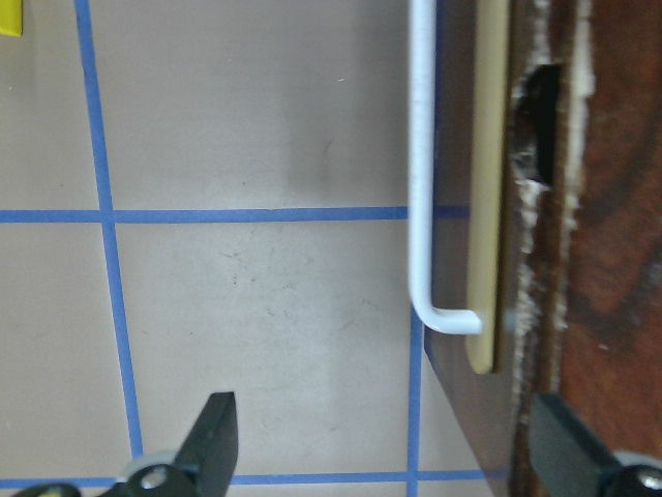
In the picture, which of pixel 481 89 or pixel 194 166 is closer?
pixel 481 89

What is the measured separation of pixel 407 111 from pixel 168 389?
299 mm

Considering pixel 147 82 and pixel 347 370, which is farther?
pixel 347 370

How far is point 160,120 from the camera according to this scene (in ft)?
1.165

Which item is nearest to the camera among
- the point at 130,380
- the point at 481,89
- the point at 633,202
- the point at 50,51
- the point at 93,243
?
the point at 633,202

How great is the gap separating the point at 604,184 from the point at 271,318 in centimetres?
27.3

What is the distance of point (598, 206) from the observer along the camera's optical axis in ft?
0.644

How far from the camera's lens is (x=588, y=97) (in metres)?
0.192

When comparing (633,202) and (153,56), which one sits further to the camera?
(153,56)

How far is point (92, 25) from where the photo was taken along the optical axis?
1.101 ft

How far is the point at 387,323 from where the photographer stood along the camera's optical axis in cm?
40.1

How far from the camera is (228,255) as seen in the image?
0.383 m

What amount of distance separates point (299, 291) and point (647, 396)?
0.251 meters

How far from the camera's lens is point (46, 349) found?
0.400m

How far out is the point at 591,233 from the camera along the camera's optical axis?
0.198m

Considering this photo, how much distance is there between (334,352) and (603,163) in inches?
10.54

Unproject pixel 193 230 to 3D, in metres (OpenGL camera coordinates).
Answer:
(-0.113, 0.013, -0.377)

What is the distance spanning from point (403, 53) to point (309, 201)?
0.417 feet

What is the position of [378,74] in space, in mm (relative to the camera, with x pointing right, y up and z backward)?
(28, 125, -350)

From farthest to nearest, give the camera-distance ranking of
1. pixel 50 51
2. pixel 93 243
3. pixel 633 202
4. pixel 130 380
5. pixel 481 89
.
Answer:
pixel 130 380
pixel 93 243
pixel 50 51
pixel 481 89
pixel 633 202

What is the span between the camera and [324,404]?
416mm

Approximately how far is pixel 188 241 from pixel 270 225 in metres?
0.066

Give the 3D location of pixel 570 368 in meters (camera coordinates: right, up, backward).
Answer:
(0.099, -0.052, -0.208)
